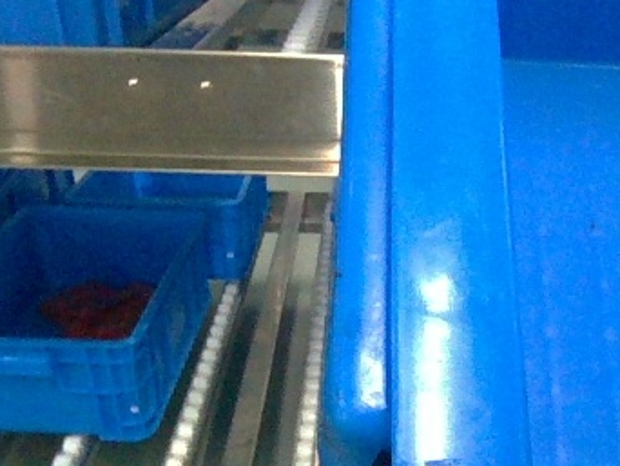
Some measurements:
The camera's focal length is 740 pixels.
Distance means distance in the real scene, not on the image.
Q: distance between pixel (437, 118) and pixel (84, 160)? -> It's about 56.5 centimetres.
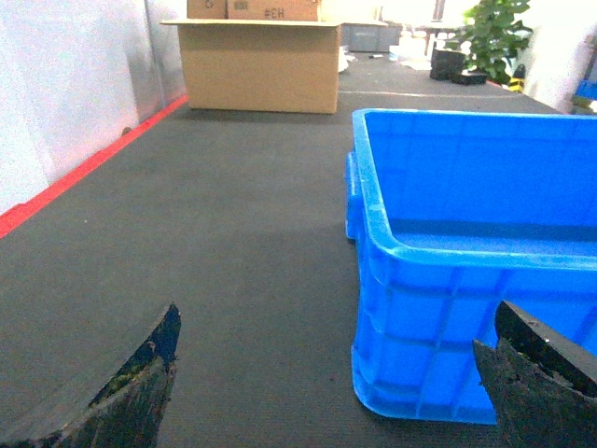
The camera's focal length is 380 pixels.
Q: distance between pixel (351, 260) and the white wall at (56, 84)? -> It's about 67.8 centimetres.
